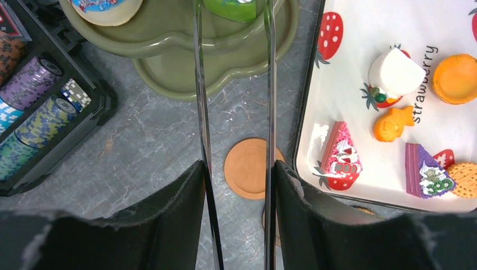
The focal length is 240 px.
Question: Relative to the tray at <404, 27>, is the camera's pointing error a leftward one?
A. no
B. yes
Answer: B

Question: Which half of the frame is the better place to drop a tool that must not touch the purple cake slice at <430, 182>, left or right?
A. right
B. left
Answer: B

